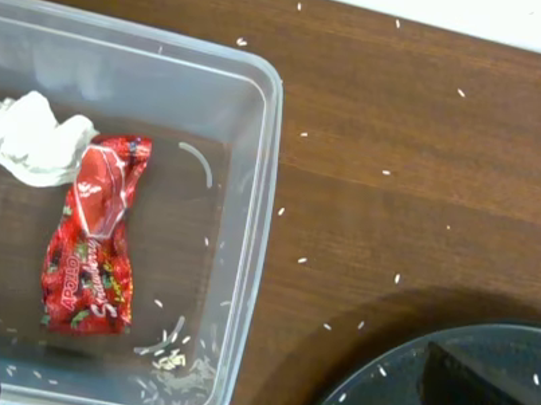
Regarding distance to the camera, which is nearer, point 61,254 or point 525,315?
point 61,254

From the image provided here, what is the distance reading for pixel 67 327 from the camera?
26.3cm

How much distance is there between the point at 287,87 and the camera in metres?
0.343

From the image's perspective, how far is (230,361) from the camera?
0.191m

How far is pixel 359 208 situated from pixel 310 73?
11.2 cm

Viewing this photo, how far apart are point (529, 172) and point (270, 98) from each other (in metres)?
0.254

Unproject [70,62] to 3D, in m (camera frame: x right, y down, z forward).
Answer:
(-0.120, -0.084, 0.249)

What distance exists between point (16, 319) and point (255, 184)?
18.2 centimetres

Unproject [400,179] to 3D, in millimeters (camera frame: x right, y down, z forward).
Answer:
(97, -18, 347)

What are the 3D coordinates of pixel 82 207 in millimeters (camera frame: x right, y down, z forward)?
(-122, 3, 271)

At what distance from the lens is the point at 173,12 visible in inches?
13.37

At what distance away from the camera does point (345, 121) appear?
34.8cm

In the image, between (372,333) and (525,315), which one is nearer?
(372,333)

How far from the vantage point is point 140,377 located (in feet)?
0.870

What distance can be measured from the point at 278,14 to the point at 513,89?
20.4 cm

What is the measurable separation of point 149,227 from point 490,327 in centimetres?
24.7

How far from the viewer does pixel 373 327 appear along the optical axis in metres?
0.316

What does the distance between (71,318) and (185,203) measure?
4.24 inches

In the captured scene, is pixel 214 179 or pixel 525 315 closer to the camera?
pixel 214 179

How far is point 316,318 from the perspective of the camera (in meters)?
0.308

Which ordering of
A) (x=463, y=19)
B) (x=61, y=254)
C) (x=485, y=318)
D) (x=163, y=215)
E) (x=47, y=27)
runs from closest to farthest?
(x=47, y=27) → (x=61, y=254) → (x=163, y=215) → (x=485, y=318) → (x=463, y=19)

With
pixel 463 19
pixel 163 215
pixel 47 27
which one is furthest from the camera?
pixel 463 19

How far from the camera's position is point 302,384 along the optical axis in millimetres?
296
